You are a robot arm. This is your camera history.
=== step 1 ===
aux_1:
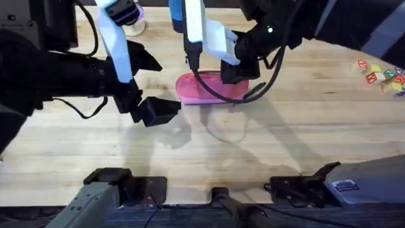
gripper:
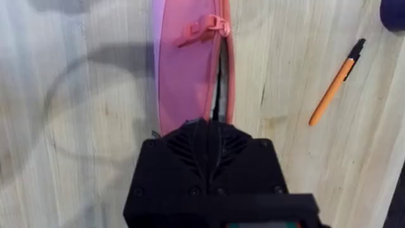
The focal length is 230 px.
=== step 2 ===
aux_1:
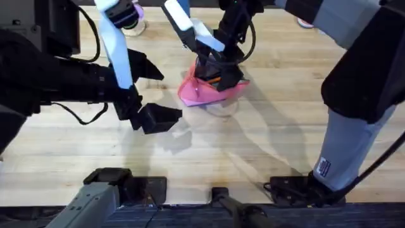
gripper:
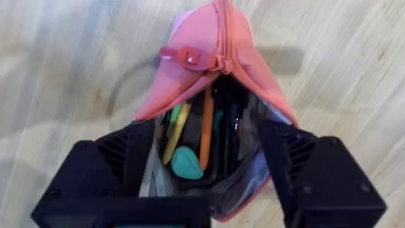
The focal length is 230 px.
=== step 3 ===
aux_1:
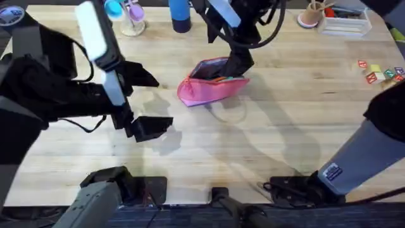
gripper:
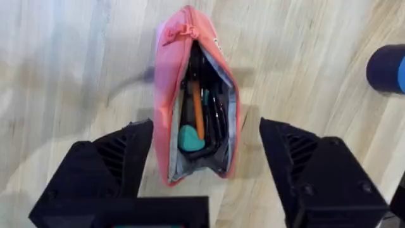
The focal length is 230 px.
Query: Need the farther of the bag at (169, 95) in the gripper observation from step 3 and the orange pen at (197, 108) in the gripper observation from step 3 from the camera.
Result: the orange pen
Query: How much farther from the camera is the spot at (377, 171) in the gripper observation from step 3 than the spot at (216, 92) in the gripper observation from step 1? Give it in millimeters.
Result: 194 mm
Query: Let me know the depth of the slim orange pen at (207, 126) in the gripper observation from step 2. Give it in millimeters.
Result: 242 mm
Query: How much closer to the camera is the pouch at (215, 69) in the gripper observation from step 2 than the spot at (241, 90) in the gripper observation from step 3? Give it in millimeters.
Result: 159 mm
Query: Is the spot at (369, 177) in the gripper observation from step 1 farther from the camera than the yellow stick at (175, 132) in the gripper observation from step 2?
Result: yep
